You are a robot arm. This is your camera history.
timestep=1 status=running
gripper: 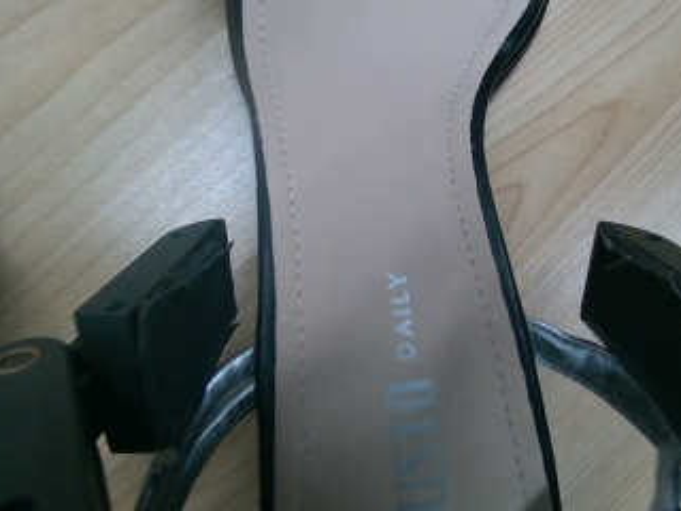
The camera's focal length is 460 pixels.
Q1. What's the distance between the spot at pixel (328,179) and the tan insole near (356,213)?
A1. 0.9 centimetres.

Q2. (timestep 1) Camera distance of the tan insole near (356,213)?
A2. 9.2 centimetres.

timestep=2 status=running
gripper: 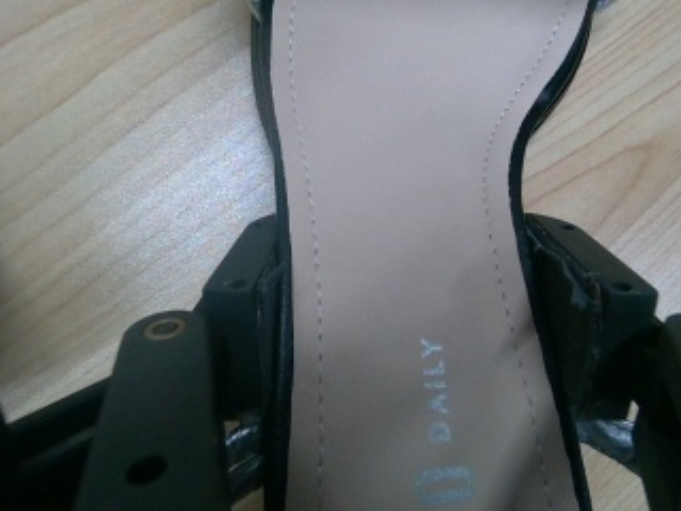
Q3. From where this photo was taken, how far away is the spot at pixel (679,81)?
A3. 12.9 centimetres.

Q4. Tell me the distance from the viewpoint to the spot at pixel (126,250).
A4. 11.4 centimetres.

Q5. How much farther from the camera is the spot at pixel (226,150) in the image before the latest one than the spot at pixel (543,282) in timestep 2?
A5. 3.8 centimetres.

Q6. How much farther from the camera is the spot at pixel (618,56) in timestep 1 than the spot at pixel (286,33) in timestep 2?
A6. 3.3 centimetres.

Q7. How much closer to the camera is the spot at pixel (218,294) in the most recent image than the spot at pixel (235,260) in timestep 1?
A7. 4.8 centimetres.

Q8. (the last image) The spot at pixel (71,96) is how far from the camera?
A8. 11.4 centimetres.

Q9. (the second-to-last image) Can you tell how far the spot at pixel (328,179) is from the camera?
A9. 9.5 centimetres.

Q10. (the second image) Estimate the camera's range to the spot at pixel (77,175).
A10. 11.4 centimetres.

